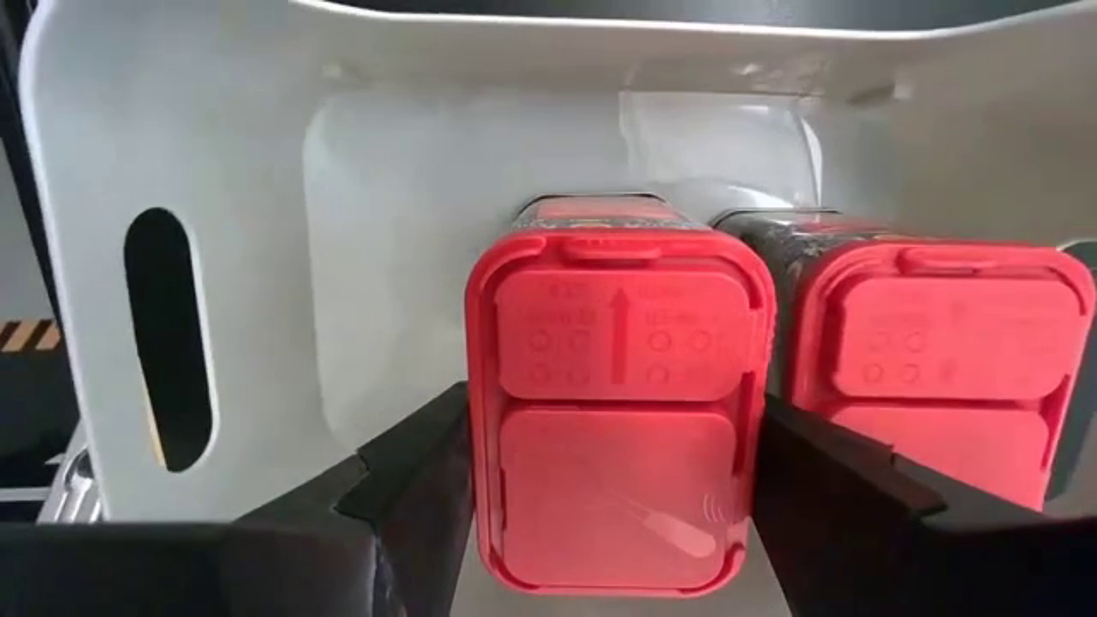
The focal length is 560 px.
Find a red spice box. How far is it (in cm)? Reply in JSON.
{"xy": [617, 412], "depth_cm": 8.7}
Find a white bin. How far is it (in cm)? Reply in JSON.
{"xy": [204, 155], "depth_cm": 12.4}
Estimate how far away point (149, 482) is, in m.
0.114
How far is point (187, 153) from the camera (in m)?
0.119
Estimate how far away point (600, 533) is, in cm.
9.3
